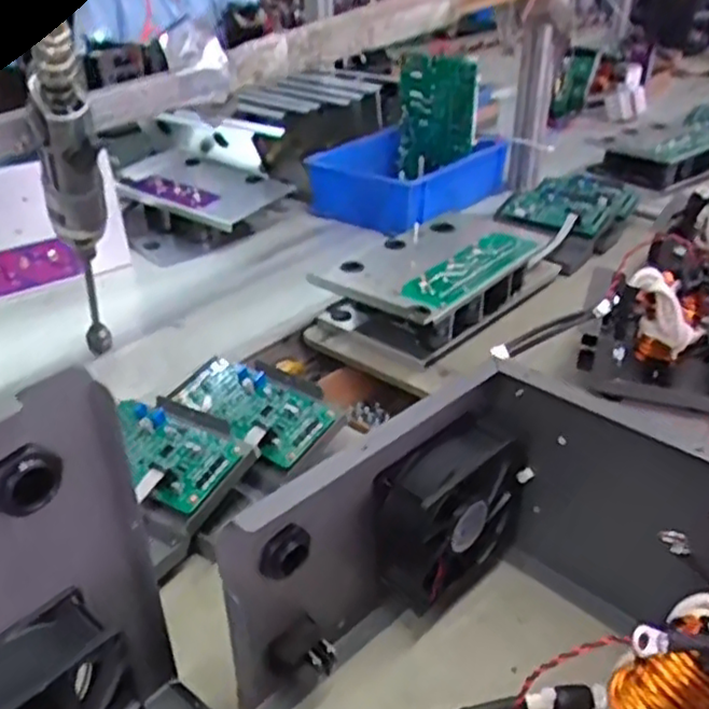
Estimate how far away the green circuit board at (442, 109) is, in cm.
111.0
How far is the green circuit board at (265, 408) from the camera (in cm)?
59.6
